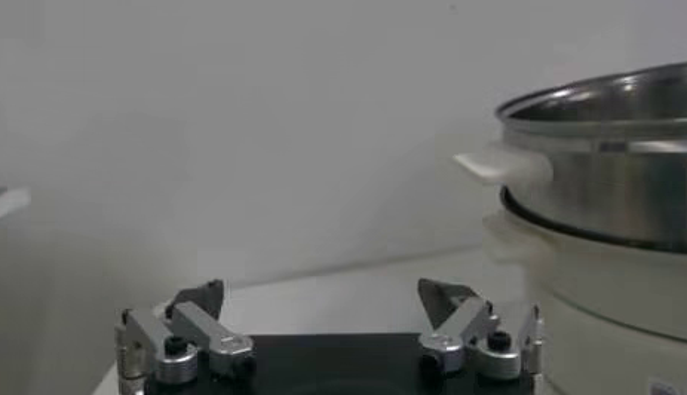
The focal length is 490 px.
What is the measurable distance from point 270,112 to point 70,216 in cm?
35.1

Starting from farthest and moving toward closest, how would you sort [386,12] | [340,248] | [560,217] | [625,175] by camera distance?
1. [340,248]
2. [386,12]
3. [560,217]
4. [625,175]

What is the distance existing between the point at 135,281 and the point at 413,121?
48.3 centimetres

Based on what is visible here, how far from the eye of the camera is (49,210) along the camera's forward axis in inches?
27.88

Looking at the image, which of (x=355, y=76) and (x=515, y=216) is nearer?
(x=515, y=216)

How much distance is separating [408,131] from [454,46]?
125mm

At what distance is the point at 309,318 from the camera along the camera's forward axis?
23.58 inches

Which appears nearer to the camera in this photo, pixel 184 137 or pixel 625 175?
pixel 625 175

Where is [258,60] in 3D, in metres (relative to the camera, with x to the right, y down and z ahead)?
(-0.117, -0.187, 0.655)

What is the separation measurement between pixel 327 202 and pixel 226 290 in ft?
0.665

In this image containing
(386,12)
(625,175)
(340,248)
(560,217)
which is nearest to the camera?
(625,175)

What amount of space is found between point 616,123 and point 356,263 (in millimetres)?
478

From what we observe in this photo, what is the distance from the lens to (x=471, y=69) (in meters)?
0.660

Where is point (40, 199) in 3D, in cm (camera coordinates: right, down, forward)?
(-46.4, 0.4, 70.4)

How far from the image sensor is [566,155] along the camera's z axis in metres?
0.321

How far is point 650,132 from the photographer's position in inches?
10.92

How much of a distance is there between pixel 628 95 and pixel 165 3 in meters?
0.558

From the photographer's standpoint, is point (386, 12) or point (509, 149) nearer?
point (509, 149)

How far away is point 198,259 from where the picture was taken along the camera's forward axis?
2.389ft

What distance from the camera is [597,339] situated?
347 millimetres

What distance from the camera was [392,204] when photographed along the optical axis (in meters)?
0.706

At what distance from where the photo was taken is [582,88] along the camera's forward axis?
49.2cm

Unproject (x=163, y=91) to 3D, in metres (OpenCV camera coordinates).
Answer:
(-0.254, -0.149, 0.664)
